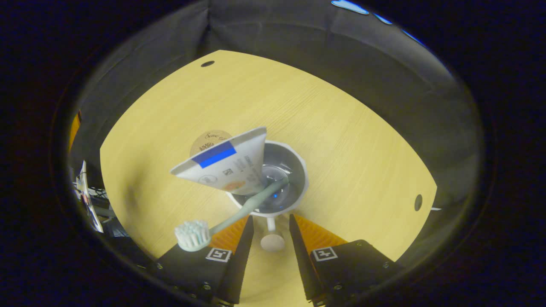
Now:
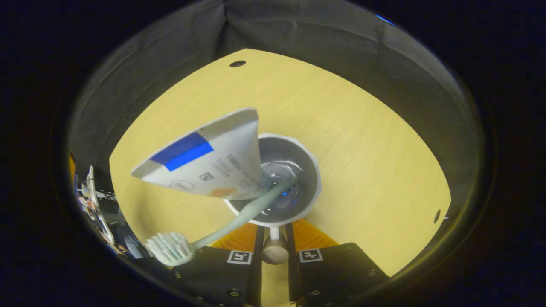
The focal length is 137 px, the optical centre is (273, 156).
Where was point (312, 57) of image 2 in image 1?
[273, 53]
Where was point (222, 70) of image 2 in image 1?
[197, 70]
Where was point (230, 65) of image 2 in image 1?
[201, 65]
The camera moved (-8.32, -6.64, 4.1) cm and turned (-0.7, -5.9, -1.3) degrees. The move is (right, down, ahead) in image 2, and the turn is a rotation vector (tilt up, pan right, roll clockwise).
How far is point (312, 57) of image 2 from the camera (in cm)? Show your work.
In image 1: (273, 53)
Lens distortion: too large to triangulate
Depth by eye ≈ 33.0 cm
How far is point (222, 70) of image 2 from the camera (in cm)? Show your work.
In image 1: (197, 70)
Lens distortion: too large to triangulate
Depth by eye ≈ 33.0 cm
